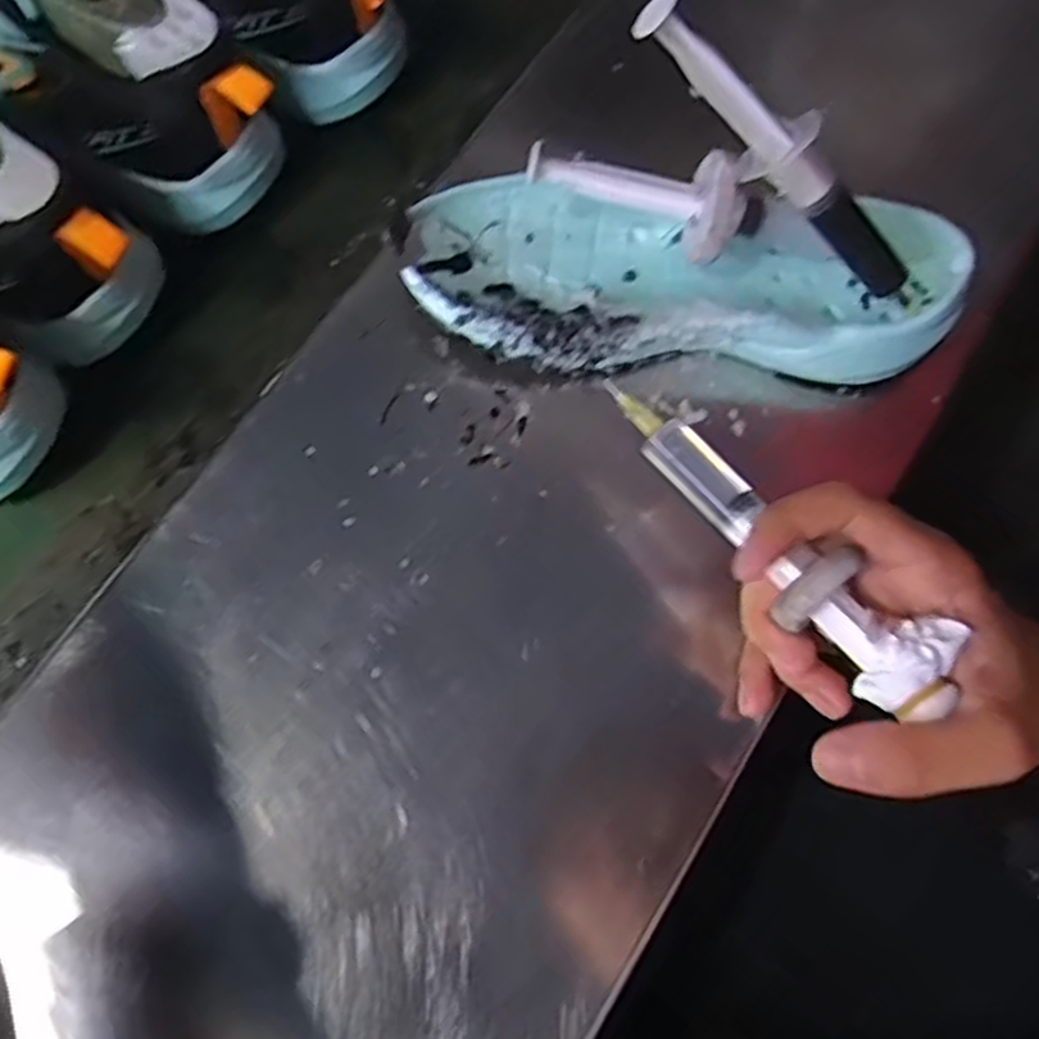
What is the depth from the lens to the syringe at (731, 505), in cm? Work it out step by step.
Edge pixels: (604, 383), (965, 650)
Actual size across the line of sight ≈ 14.6 cm
Size in the image = sqrt((965 - 604)^2 + (650 - 383)^2) = 449 px
Focal length ≈ 870 px
Depth = focal length * actual size / size in the image = 870 * 14.6 / 449 = 28.3 cm
